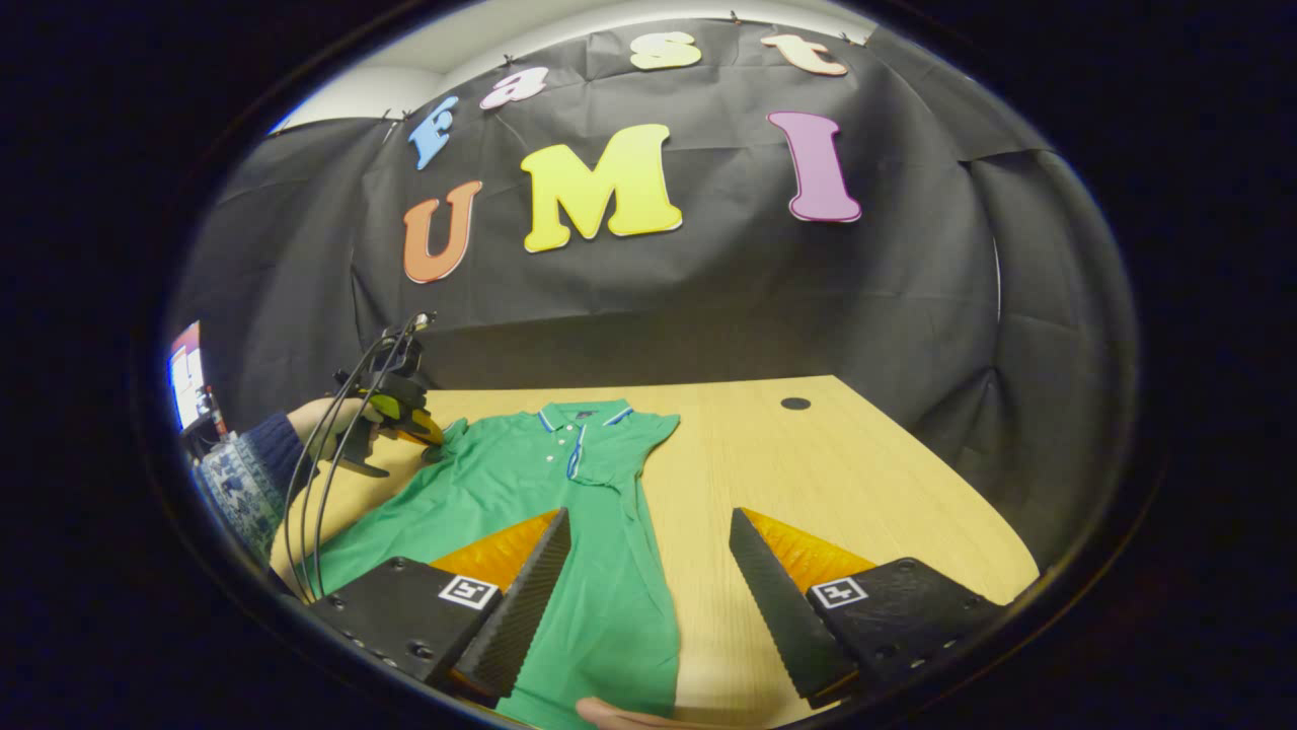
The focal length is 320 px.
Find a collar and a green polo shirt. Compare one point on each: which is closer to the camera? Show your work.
Collar: pixel (610, 409), depth ≈ 56.7 cm
Green polo shirt: pixel (529, 462), depth ≈ 41.3 cm
Depths: 41.3 < 56.7
Closer: green polo shirt
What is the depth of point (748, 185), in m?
0.505
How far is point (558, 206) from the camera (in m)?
0.598
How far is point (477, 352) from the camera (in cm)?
71.3
